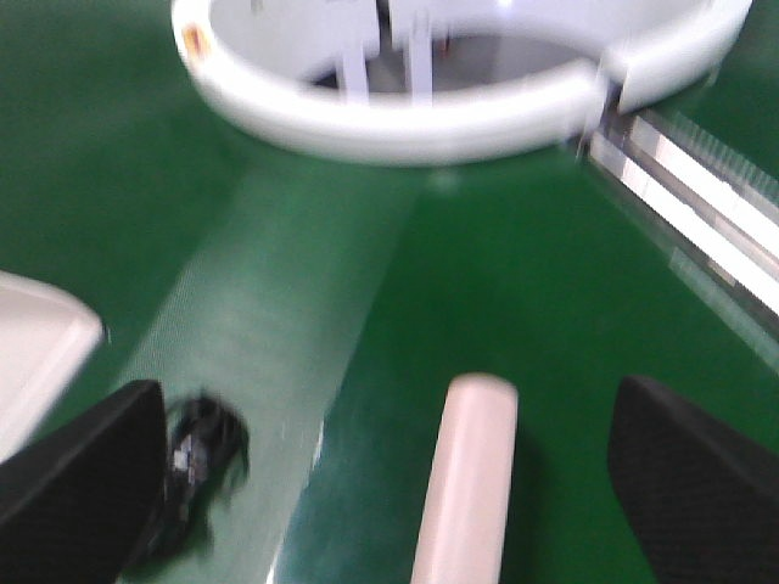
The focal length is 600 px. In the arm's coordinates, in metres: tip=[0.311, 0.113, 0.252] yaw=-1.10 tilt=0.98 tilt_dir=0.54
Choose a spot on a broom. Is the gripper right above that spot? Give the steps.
Broom: at (469, 475)
Spot straight below the gripper: (419, 572)
Offset right in the picture ≈ 0.025 m
Offset up in the picture ≈ 0.043 m
Picture right, in the arm's axes = (cos(yaw), sin(yaw)) = (cos(-1.10), sin(-1.10)) = (0.454, -0.891)
Picture up, in the arm's axes = (-sin(yaw), cos(yaw)) = (0.891, 0.454)
Move = offset right * picture right + offset up * picture up = 0.025 * (0.454, -0.891) + 0.043 * (0.891, 0.454) = (0.050, -0.003) m
New position = tip + move = (0.311, 0.113) + (0.050, -0.003) = (0.361, 0.110) m
Distance to move = sqrt(0.050^2 + (-0.003)^2) = 0.050 m
Lined up (within 0.02 m)? 0.050 >= 0.02, so no
